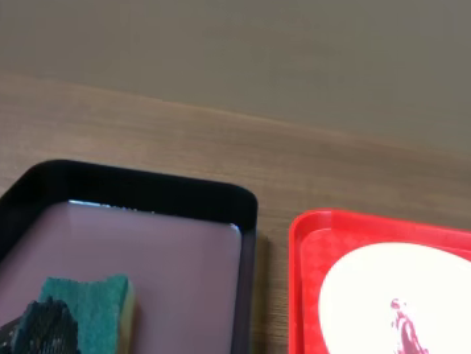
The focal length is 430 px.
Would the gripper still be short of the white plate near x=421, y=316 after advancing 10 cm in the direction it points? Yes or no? yes
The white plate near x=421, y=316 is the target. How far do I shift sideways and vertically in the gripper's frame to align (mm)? 102 mm to the right / 174 mm down
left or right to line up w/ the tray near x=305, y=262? right
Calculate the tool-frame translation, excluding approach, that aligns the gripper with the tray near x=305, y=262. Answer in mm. 13 mm to the right / 158 mm down
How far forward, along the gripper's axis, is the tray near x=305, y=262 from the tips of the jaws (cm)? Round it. 22 cm
